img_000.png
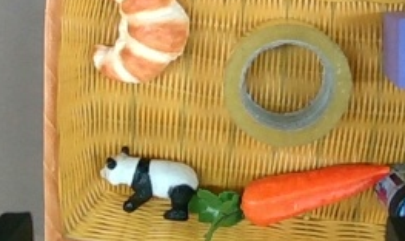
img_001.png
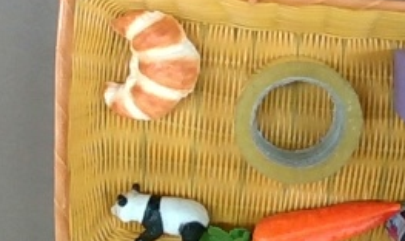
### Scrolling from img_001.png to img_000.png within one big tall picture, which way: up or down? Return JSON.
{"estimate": "down"}

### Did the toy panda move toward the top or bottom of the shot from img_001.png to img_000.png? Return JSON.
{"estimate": "top"}

